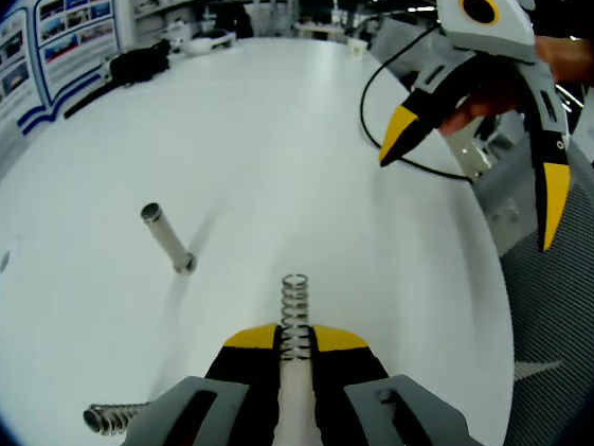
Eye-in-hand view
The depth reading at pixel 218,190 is 18.6 cm.
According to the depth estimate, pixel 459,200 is 20.3 cm from the camera.
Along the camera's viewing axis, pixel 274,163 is 21.2 cm out.
